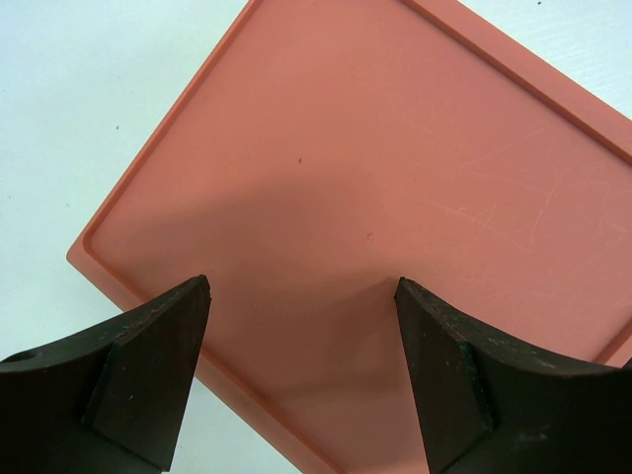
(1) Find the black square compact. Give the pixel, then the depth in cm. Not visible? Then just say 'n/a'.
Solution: n/a
(2) Of the surface at (466, 428) and the surface at (299, 121), is the latter farther from the camera? True or false?
Solution: true
(3) Work out how far the orange-red box at (395, 148) is from the camera's viewpoint. Round it. Not visible? Then just say 'n/a'.
Solution: 15 cm
